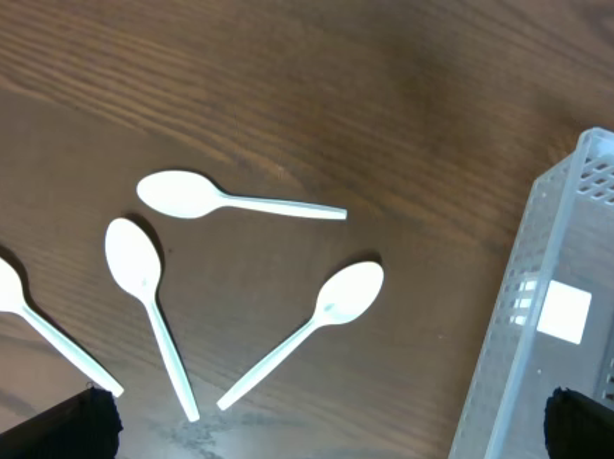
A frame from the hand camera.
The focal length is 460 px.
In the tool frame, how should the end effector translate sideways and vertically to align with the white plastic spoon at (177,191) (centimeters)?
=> 12.0 to the left, 4.6 down
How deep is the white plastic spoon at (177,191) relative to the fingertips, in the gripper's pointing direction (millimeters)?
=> 282
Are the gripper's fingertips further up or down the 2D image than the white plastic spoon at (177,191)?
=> down
